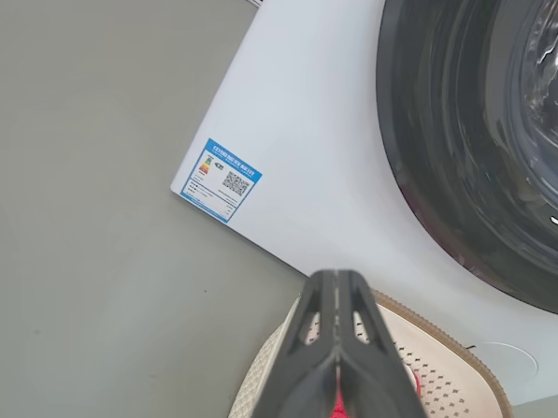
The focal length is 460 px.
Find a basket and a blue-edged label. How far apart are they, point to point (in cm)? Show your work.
Basket: at (463, 398), depth ≈ 53.2 cm
Blue-edged label: at (221, 179), depth ≈ 52.5 cm
Gap across the image ≈ 37.7 cm
Depth gap = 53.2 - 52.5 = 0.7 cm
Total distance = sqrt(gap across the image^2 + depth gap^2) = sqrt(37.7^2 + 0.7^2) = 37.7 cm
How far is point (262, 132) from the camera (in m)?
0.47
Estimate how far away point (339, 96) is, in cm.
41.4
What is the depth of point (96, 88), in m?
0.61
